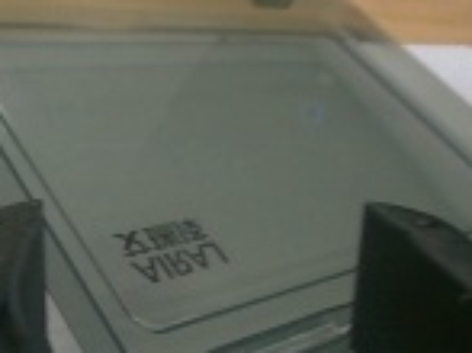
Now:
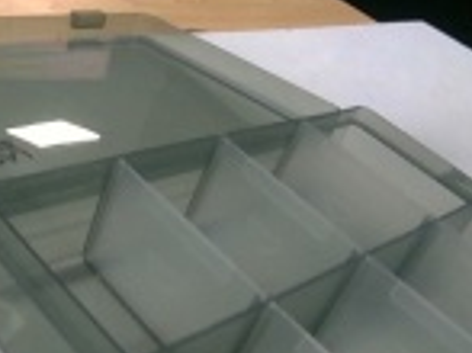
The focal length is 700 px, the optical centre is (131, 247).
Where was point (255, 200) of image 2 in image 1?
out of view
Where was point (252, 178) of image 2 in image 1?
out of view
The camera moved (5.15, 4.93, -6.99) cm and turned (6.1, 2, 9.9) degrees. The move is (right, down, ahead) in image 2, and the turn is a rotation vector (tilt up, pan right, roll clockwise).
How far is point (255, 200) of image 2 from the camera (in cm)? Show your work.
Same point in image 1: out of view, so can't triangulate
Estimated depth ≈ 23.5 cm
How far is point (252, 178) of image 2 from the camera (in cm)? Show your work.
Same point in image 1: out of view, so can't triangulate
Estimated depth ≈ 23.5 cm
